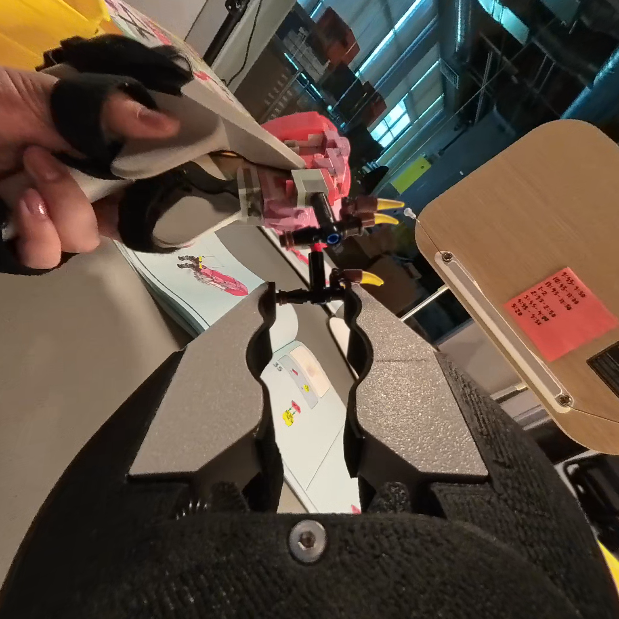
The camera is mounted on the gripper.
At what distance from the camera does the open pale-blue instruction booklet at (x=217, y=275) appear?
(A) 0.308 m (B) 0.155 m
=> (A)
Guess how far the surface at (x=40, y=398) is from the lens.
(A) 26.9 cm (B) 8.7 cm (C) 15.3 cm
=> (C)
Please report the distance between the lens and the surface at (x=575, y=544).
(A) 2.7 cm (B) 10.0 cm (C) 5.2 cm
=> (C)
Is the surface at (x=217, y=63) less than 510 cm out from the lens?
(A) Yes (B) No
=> (A)
